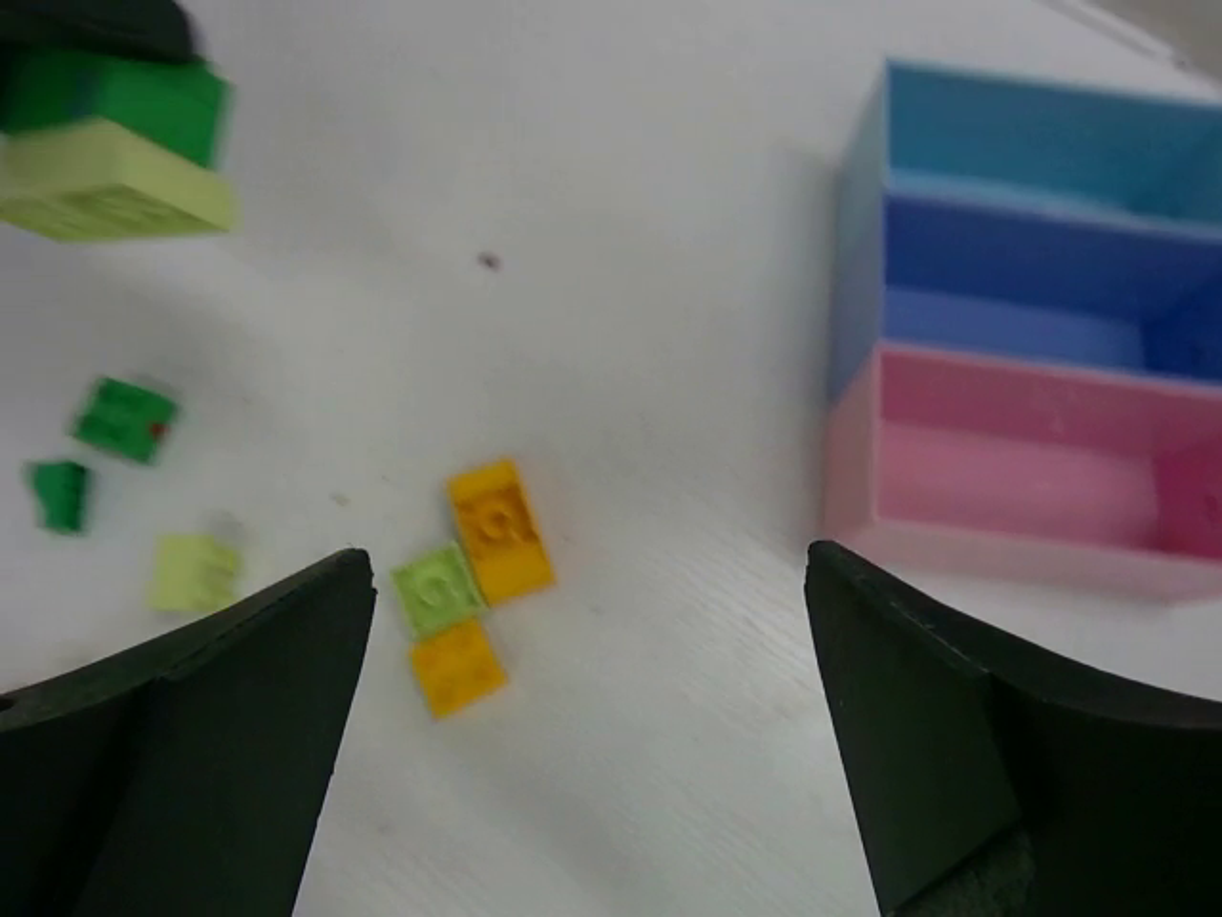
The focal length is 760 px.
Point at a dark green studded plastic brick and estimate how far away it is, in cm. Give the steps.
Location: (125, 421)
Opposite edges: (111, 452), (139, 387)
Apparent size = sqrt((139 - 111)**2 + (452 - 387)**2) = 71 px
Actual size ~ 3.2 cm
Depth = focal length * actual size / apparent size = 760 * 3.2 / 71 = 34.3 cm
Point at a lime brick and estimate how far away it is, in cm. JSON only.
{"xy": [83, 182], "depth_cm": 19.8}
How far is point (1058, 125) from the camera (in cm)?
36.5
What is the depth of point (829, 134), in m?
0.421
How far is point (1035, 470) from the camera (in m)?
0.358
